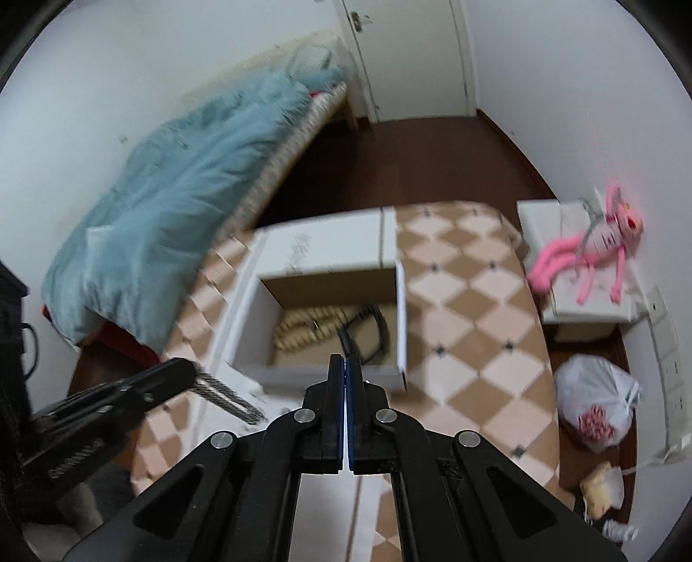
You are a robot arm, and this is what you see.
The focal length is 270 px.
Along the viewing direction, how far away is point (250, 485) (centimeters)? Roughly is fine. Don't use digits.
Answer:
Five centimetres.
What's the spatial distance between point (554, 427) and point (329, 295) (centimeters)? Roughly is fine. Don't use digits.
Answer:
Thirty-one centimetres.
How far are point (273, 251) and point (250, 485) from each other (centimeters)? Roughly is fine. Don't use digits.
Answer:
Forty-four centimetres.
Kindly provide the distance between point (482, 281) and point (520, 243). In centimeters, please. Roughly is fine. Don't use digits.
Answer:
Twenty-one centimetres.
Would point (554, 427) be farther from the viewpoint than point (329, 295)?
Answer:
No.
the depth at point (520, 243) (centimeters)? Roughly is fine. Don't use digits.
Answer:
Forty-two centimetres.
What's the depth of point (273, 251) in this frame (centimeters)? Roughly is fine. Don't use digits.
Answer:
Forty-five centimetres.
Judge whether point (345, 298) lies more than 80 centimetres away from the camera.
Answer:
No.
